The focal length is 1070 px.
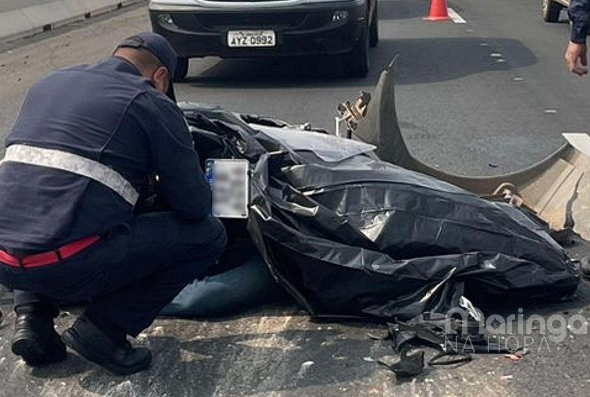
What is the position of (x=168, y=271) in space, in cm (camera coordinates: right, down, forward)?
(-47, 28, 402)

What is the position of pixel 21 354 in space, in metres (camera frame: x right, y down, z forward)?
(-1.02, 0.58, 4.00)

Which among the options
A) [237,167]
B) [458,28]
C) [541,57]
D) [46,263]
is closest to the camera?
[46,263]

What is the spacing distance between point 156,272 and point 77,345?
0.39 m

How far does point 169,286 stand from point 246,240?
656mm

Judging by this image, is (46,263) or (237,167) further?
(237,167)

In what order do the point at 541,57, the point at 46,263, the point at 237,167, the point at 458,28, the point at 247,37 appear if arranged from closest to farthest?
the point at 46,263 < the point at 237,167 < the point at 247,37 < the point at 541,57 < the point at 458,28

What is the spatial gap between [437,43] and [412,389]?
34.6 feet

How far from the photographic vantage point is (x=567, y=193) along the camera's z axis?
213 inches

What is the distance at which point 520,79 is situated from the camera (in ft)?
35.7

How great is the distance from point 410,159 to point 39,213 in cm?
244

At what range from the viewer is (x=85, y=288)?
12.5 feet

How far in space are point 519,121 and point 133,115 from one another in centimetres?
538

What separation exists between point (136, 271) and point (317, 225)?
31.7 inches

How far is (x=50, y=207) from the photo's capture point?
12.0ft

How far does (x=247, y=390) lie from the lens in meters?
3.84

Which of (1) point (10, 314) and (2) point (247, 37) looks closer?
(1) point (10, 314)

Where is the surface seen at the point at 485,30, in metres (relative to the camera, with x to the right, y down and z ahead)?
(2.77, -2.44, 15.53)

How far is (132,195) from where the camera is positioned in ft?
12.7

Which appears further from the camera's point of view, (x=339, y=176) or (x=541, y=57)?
(x=541, y=57)

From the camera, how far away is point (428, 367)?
12.9ft

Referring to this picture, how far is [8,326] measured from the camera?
14.6 feet

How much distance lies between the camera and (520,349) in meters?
4.10
